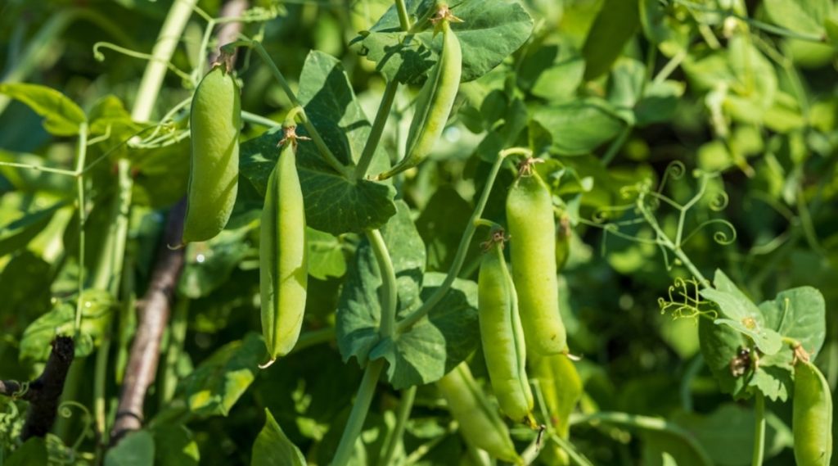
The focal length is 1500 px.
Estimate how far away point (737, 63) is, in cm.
71.1
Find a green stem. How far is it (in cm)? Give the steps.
Pixel: (80, 219)
Edges: (77, 333), (82, 124)
Span in the image = sqrt((82 - 77)^2 + (333 - 124)^2) = 209 px
Physical span: about 8.0 cm
Depth = focal length * physical span / span in the image = 1500 * 8.0 / 209 = 57.4 cm
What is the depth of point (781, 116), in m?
0.741
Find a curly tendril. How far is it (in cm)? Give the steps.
Pixel: (686, 300)
Edges: (659, 297), (716, 311)
Span in the image = sqrt((716 - 659)^2 + (311 - 297)^2) = 59 px
Physical span: about 2.2 cm
Depth = focal length * physical span / span in the image = 1500 * 2.2 / 59 = 55.9 cm
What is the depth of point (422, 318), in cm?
52.5
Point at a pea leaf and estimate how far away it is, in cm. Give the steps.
Pixel: (345, 145)
Edges: (308, 55), (347, 230)
Span in the image = sqrt((347 - 308)^2 + (230 - 55)^2) = 179 px
Physical span: about 6.0 cm
Depth = focal length * physical span / span in the image = 1500 * 6.0 / 179 = 50.3 cm
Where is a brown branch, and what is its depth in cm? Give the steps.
Pixel: (150, 327)
Edges: (117, 441), (184, 198)
Span in the image = sqrt((184 - 117)^2 + (441 - 198)^2) = 252 px
Physical span: about 10.2 cm
Depth = focal length * physical span / span in the image = 1500 * 10.2 / 252 = 60.7 cm
